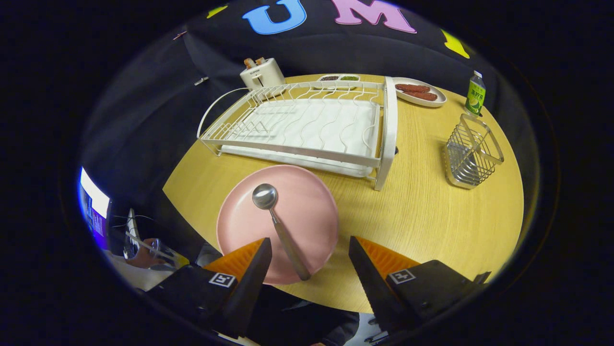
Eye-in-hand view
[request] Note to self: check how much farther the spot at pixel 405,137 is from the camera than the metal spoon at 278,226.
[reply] About 5.4 cm.
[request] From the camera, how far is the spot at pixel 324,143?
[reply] About 27.2 cm.
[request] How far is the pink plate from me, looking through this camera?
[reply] About 21.6 cm.
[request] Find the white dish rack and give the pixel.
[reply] 307,129
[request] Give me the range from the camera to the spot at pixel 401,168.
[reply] About 22.1 cm.
